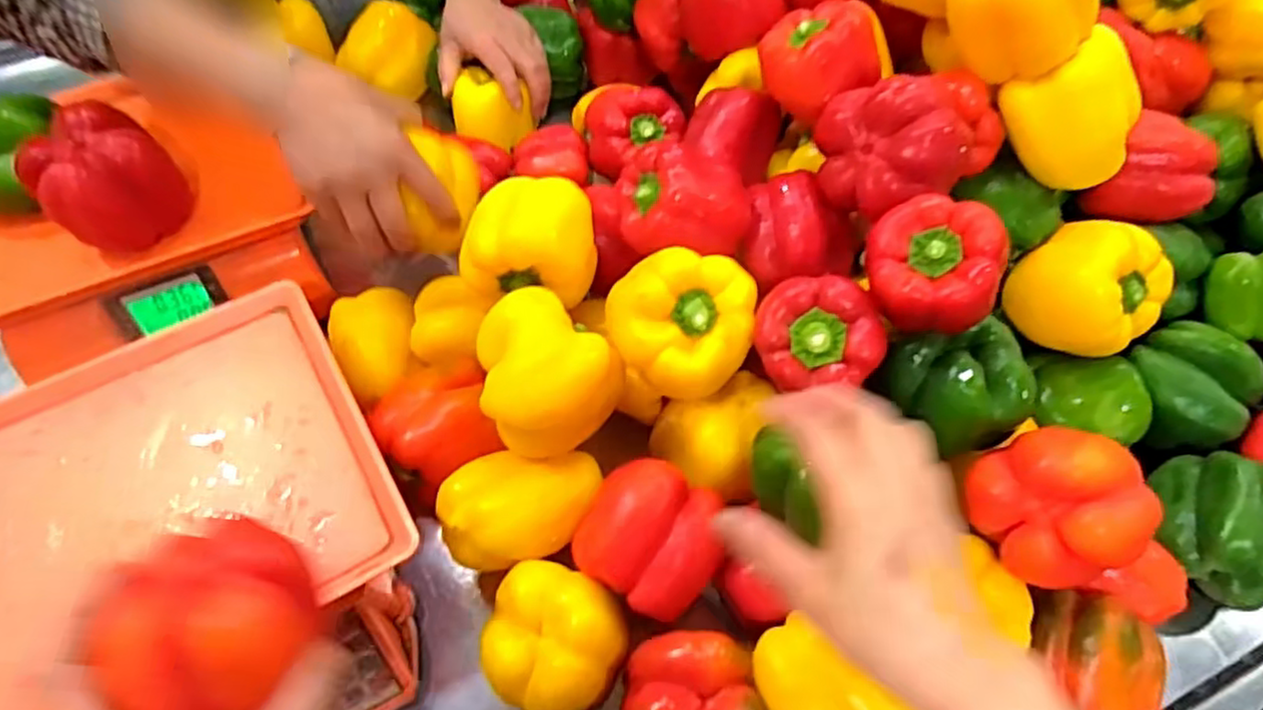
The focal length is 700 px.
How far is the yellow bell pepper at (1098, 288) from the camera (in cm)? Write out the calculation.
Edge pixels: (1002, 288), (1173, 288)
Real size ≈ 13.0 cm
Apparent size = 1173 - 1002 = 171 px
Distance = focal length × real size / apparent size = 700 × 13.0 / 171 = 53.2 cm
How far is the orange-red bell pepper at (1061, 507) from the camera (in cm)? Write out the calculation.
Edge pixels: (975, 529), (1132, 453)
Real size ≈ 11.3 cm
Apparent size = √((1132 - 975)² + (529 - 453)²) = 174 px
Distance = focal length × real size / apparent size = 700 × 11.3 / 174 = 45.5 cm
